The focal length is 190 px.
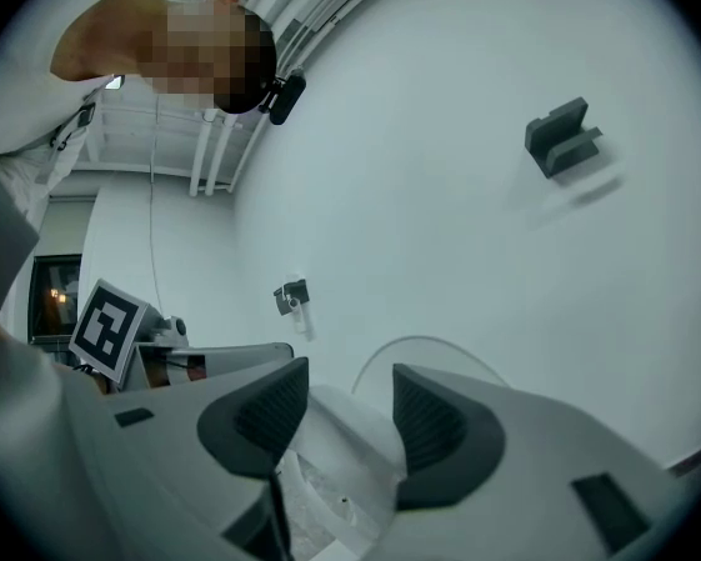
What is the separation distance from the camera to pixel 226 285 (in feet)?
5.32

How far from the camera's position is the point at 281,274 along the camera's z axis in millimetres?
1076

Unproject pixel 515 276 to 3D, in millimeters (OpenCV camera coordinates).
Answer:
(372, -4, 347)

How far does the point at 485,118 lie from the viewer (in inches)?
12.99

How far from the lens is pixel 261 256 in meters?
1.28

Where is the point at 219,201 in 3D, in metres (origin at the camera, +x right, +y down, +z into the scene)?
(-1.515, -0.895, 1.797)

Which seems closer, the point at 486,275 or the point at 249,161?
the point at 486,275

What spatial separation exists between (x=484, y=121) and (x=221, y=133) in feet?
5.96

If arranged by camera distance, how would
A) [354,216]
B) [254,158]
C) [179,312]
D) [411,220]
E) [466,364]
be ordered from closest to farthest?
[466,364], [411,220], [354,216], [179,312], [254,158]

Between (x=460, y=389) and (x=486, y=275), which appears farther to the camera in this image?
(x=486, y=275)

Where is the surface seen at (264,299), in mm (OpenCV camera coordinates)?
(-620, 139, 1282)

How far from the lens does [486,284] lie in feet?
1.29

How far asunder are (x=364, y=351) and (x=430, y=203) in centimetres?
54.4

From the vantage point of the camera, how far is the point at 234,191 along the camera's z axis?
6.076 ft

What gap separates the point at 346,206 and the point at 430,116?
42.4cm

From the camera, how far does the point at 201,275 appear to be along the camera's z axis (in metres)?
1.49

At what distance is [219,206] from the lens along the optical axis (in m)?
1.78

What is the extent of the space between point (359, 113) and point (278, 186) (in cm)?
70.1

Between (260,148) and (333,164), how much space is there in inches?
44.88

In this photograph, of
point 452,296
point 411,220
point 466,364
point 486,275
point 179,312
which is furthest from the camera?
point 179,312

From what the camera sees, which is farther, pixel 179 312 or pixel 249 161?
pixel 249 161

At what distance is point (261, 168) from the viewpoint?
1287 mm

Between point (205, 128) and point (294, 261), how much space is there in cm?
140.8
